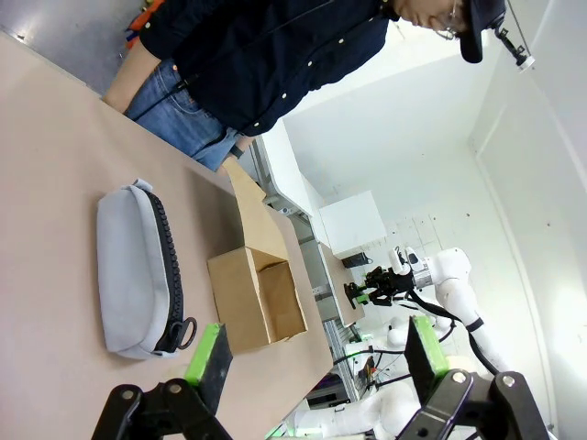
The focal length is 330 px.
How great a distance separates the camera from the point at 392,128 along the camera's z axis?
2.739 m

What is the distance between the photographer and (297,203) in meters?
1.608

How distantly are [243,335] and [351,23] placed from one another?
0.646 meters

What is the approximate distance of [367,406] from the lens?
920 mm

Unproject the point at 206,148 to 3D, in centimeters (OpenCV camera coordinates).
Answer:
(-21.9, -19.1, 80.1)

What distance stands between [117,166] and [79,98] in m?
0.124

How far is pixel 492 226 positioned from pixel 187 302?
11.267 feet

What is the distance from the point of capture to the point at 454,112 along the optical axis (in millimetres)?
2684

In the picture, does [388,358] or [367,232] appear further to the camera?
[388,358]

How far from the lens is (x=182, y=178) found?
0.632 meters

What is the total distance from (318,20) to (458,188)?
3181 millimetres

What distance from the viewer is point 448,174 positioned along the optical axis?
3302mm

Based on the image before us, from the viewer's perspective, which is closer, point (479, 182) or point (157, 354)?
point (157, 354)

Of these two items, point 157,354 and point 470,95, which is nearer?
point 157,354

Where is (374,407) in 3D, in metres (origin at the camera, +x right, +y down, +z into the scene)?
(0.252, 0.571, 0.914)

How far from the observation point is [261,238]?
26.86 inches

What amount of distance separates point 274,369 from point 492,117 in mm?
2945

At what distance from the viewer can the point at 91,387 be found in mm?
277

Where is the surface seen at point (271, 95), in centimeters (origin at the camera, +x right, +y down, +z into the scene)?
(-4.9, -28.5, 69.6)

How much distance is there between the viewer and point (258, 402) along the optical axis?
581mm

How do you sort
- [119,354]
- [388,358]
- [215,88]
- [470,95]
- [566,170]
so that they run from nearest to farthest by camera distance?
1. [119,354]
2. [215,88]
3. [566,170]
4. [470,95]
5. [388,358]

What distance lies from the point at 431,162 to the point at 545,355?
250.8 centimetres

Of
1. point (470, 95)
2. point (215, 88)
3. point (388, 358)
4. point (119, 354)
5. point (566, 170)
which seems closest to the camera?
point (119, 354)
